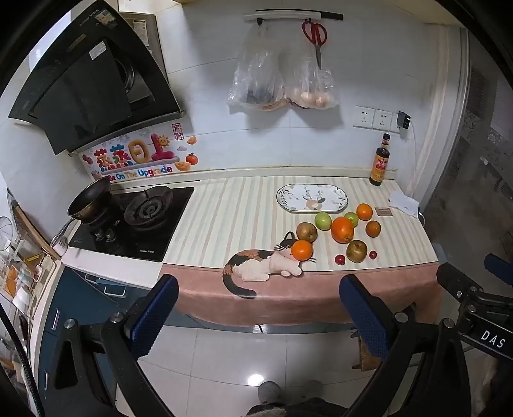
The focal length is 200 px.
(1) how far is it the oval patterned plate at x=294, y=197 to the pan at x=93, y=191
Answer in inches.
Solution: about 42.0 inches
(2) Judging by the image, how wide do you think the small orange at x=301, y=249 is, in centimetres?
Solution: about 6.4 centimetres
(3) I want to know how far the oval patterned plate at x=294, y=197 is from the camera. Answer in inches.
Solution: about 29.5 inches
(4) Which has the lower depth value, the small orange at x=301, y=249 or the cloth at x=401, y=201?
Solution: the small orange
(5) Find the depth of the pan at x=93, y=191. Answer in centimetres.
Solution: about 80.9 centimetres
